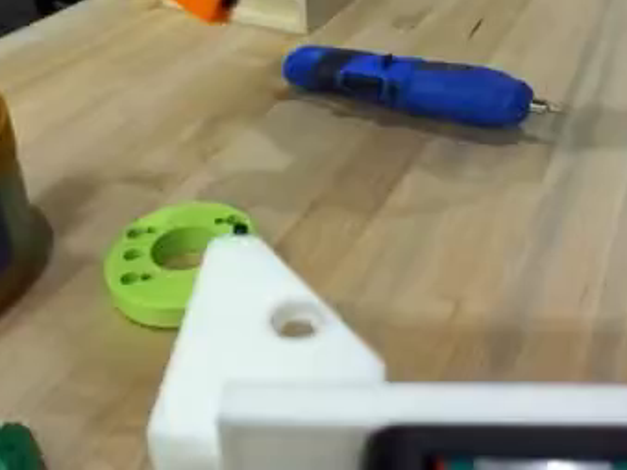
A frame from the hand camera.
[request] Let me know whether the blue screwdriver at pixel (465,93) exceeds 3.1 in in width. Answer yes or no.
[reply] No.
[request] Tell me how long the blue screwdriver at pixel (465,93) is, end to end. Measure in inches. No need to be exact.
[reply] Maybe 9 in.
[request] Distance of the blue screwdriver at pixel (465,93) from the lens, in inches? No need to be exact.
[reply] The depth is 20 in.
